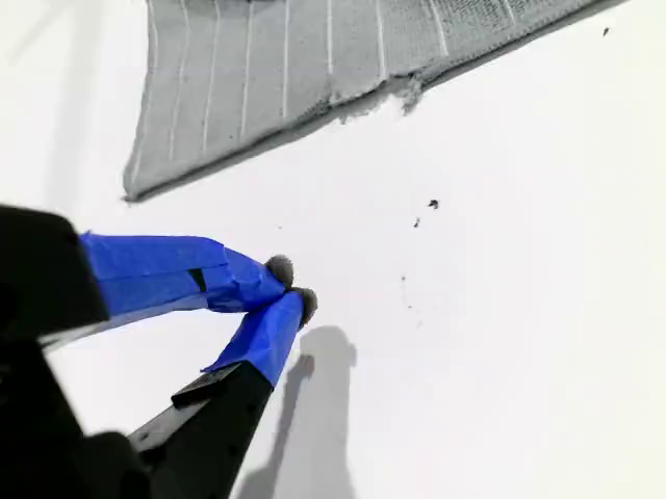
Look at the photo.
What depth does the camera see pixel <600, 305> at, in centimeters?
12.0 cm
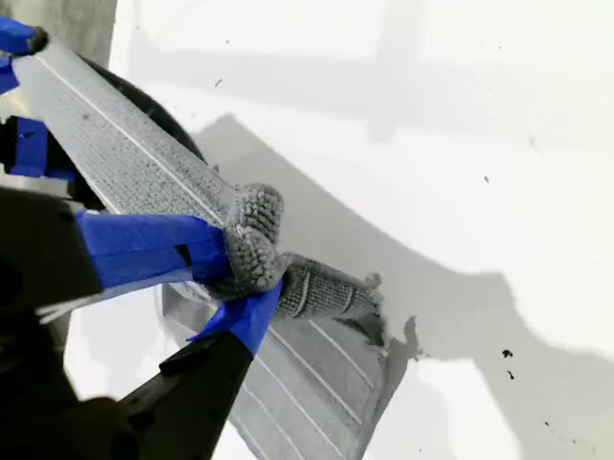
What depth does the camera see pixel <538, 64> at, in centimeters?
17.3 cm
